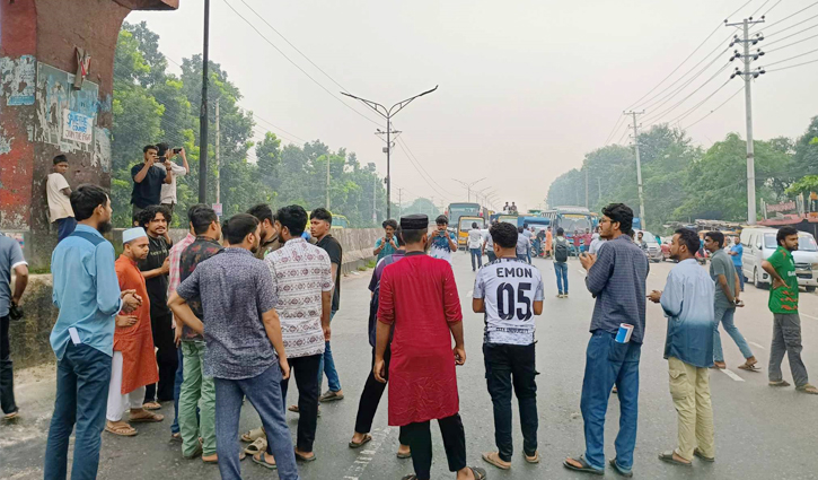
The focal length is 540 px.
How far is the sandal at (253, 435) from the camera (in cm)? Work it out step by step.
Endpoints: (241, 439), (264, 432)
Real size ≈ 20.2 cm
Apparent size = √((264 - 241)² + (439 - 432)²) = 24 px
Depth = focal length × real size / apparent size = 540 × 20.2 / 24 = 454.5 cm
